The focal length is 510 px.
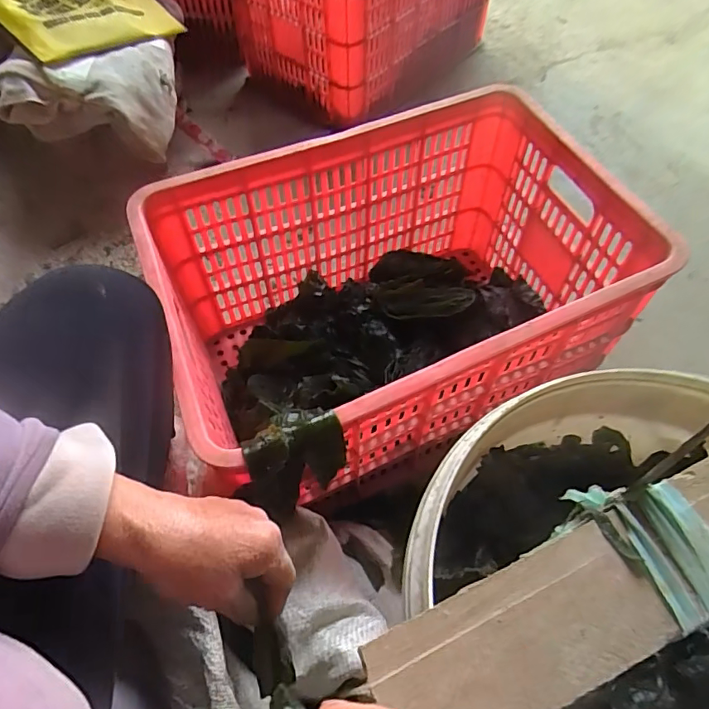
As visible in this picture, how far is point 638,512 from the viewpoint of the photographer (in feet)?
0.873

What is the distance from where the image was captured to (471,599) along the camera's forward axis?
25.0 cm

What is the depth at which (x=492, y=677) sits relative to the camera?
0.758 ft

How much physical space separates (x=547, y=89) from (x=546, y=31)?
279mm

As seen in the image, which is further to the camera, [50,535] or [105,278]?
[105,278]

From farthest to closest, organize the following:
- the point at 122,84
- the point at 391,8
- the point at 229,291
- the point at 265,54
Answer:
the point at 265,54, the point at 391,8, the point at 122,84, the point at 229,291

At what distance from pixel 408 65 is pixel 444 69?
0.396 ft

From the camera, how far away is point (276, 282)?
2.552 feet

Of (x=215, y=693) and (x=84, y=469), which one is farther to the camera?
(x=215, y=693)

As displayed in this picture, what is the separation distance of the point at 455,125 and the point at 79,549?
0.660 meters

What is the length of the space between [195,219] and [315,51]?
0.635 meters

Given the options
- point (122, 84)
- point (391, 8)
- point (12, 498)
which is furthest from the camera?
point (391, 8)

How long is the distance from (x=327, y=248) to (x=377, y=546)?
16.82 inches

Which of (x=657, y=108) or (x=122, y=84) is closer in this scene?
(x=122, y=84)

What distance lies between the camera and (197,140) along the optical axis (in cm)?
101.9

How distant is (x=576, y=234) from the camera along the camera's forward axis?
65.1 centimetres

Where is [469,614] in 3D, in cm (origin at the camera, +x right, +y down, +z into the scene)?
(5.6, 12.6, 24.5)

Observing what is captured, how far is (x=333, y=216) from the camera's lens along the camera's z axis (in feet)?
2.377

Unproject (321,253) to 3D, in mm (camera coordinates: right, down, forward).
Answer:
(-50, -153, 772)

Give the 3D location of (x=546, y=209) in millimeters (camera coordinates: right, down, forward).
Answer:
(262, -198, 692)

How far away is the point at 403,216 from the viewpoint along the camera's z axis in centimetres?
79.0

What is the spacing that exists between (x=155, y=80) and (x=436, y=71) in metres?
0.690

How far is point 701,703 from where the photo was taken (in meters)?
0.315
